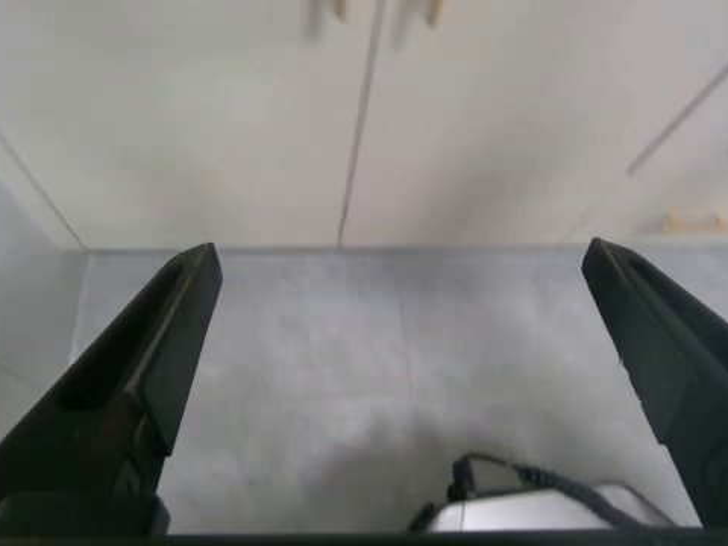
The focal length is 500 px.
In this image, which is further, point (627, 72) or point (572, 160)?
point (572, 160)

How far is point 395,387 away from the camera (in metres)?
0.847

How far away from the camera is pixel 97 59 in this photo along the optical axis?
1.501ft

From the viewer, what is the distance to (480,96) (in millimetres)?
549

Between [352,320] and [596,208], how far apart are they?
0.451m

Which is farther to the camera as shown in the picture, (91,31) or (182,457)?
(182,457)

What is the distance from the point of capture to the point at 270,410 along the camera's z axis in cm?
79.8

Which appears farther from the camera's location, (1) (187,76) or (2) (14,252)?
(2) (14,252)

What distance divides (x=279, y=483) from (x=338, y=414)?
13.8 centimetres

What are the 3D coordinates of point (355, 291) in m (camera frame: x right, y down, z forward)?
(-0.015, 0.034, 0.914)

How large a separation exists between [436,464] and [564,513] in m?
0.255

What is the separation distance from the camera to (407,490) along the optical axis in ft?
2.545

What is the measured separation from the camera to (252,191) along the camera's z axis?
65.9 cm

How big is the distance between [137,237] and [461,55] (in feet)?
1.704

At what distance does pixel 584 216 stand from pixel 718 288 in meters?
0.479

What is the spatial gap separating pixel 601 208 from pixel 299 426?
23.78 inches

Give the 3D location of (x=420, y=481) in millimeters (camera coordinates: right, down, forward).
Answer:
(91, 333, 784)

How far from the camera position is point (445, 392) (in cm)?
85.6

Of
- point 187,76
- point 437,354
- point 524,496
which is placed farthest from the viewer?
point 437,354

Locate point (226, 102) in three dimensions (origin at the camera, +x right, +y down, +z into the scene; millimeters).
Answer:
(-143, -178, 518)

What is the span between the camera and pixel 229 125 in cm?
54.7

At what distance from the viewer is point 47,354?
71.5 cm

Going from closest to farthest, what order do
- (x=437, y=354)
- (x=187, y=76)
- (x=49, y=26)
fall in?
(x=49, y=26)
(x=187, y=76)
(x=437, y=354)
